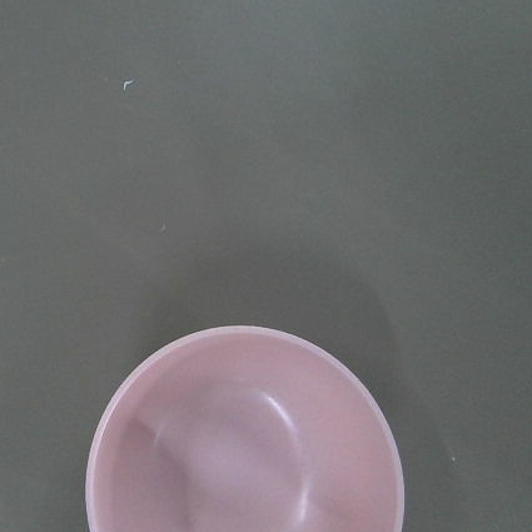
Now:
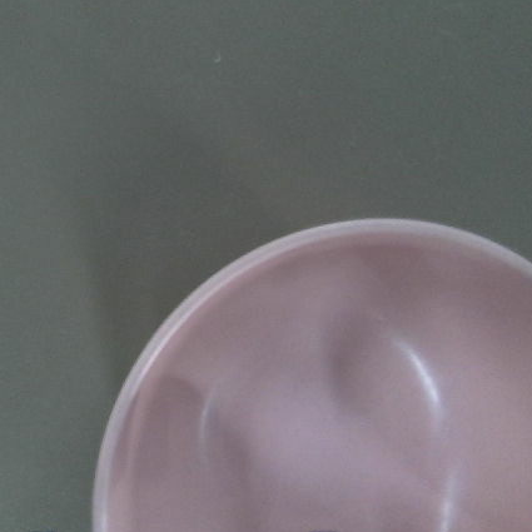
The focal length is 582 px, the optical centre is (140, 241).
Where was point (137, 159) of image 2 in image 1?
[117, 281]
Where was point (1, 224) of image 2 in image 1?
[34, 322]
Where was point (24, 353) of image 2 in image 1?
[46, 404]
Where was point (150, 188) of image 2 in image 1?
[126, 299]
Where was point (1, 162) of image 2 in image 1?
[35, 284]
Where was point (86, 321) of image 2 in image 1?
[85, 383]
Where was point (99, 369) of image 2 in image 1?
[93, 415]
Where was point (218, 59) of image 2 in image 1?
[167, 221]
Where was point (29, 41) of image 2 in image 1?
[53, 212]
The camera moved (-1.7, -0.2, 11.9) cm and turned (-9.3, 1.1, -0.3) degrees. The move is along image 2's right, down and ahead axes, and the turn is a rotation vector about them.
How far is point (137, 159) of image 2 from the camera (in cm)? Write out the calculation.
Same point in image 1: (117, 281)
Lens distortion: small
Without the rotation = (117, 281) rotated by (9.3, -1.1, 0.3) degrees = (106, 186)
Shift in x = 106 − 137 = -31 px
Pixels from centre = 106 − 140 = -34 px
Depth = (focal length × move right − pixels from centre × move ahead) / shift = (582 × (-1.7) − (-34) × 11.9) / (-31) = (-989.4 − (-404.6)) / (-31) = -584.8 / (-31) = 18.9 cm
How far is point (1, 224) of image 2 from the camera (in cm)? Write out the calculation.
Same point in image 1: (34, 322)
Lens distortion: small
Without the rotation = (34, 322) rotated by (9.3, -1.1, 0.3) degrees = (23, 227)
Shift in x = 23 − 1 = 22 px
Pixels from centre = 23 − 140 = -117 px
Depth = (focal length × move right − pixels from centre × move ahead) / shift = (582 × (-1.7) − (-117) × 11.9) / 22 = (-989.4 − (-1392.3)) / 22 = 402.9 / 22 = 18.3 cm
